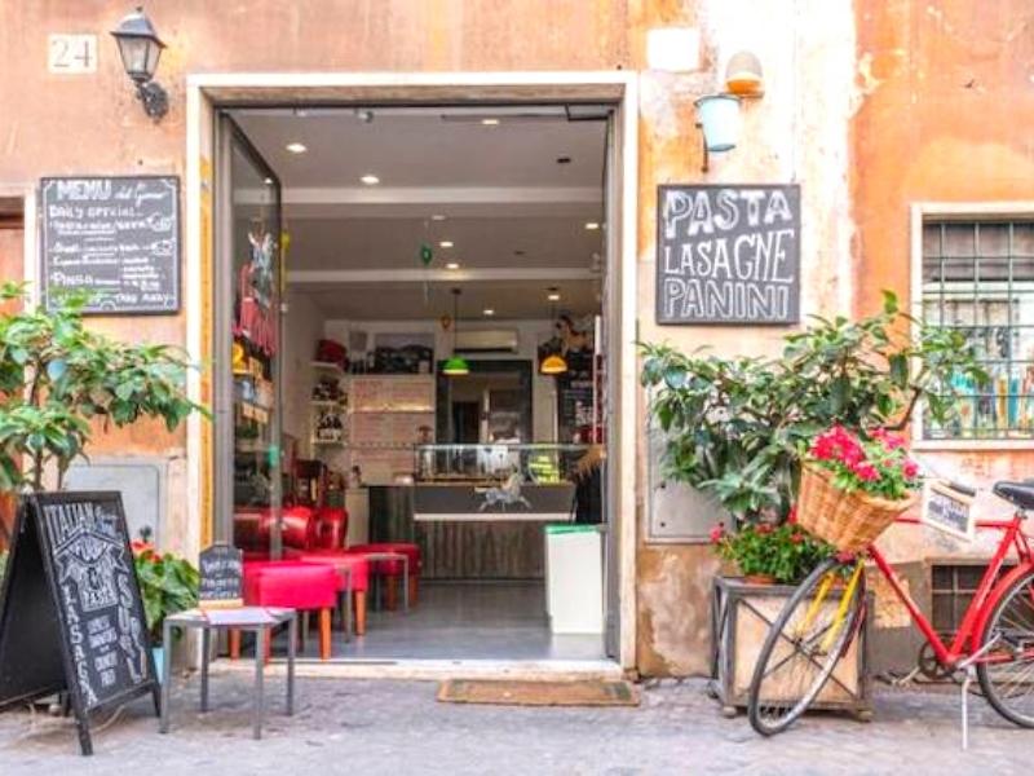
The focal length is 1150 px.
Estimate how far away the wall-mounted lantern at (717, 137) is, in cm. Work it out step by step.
Endpoints: (701, 97), (708, 171)
Actual size ~ 37.6 cm
Size in the image = sqrt((708 - 701)**2 + (171 - 97)**2) = 74 px
Depth = focal length * actual size / size in the image = 1150 * 37.6 / 74 = 584.3 cm
